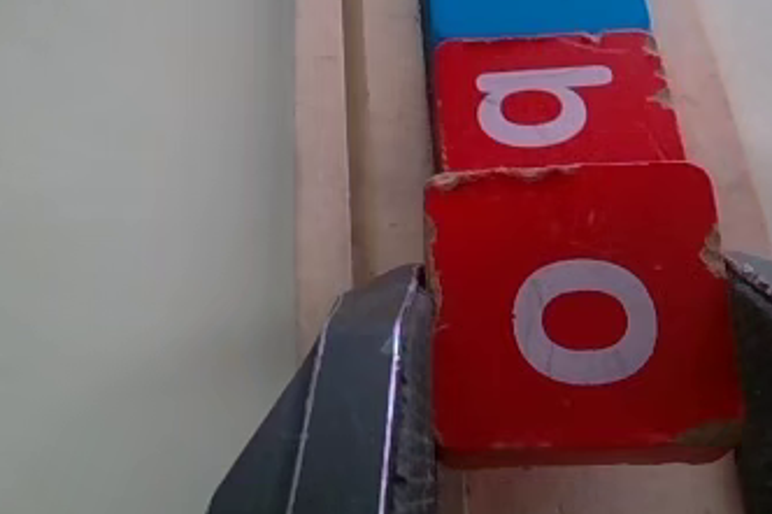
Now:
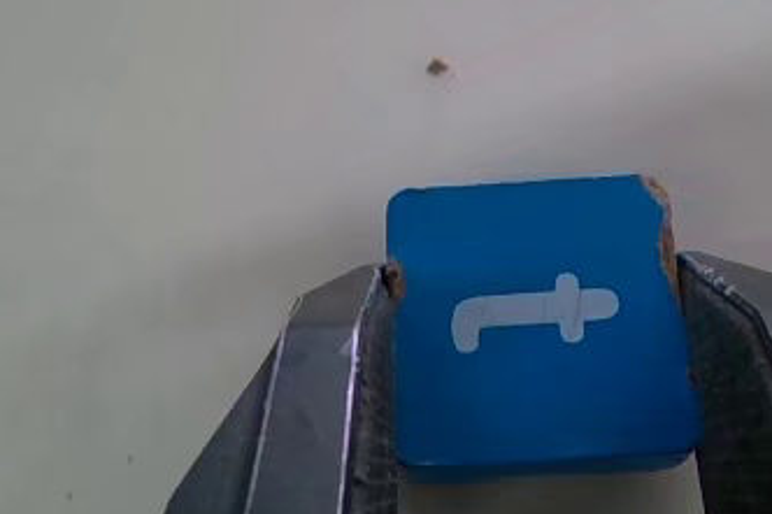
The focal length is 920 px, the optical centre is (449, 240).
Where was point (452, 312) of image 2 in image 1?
moved
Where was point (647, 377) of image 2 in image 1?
moved
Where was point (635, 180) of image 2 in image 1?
moved
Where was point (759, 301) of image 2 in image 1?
on the gripper
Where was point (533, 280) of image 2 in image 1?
moved
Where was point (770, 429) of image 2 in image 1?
on the gripper
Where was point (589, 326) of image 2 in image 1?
moved
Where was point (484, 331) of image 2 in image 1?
moved
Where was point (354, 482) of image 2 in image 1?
on the gripper
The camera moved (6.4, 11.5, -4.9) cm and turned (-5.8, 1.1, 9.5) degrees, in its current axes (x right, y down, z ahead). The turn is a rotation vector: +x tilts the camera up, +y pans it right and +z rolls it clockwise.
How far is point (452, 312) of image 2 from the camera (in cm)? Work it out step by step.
Match in image 1: it moved, so can't triangulate
Depth by eye ≈ 9.8 cm
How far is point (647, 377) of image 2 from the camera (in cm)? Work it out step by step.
Match in image 1: it moved, so can't triangulate
Depth by eye ≈ 9.3 cm
